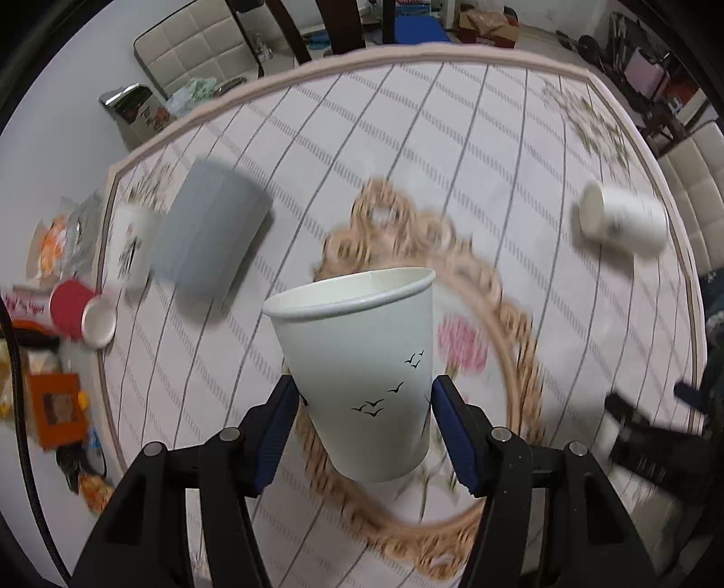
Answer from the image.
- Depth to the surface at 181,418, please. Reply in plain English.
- 9.2 inches.
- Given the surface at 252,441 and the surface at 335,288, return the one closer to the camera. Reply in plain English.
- Should be the surface at 252,441.
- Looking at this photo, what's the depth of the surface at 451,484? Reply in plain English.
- Maybe 7.8 inches.
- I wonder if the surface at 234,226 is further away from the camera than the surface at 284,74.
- nope
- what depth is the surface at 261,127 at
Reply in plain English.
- Maybe 10.5 inches.
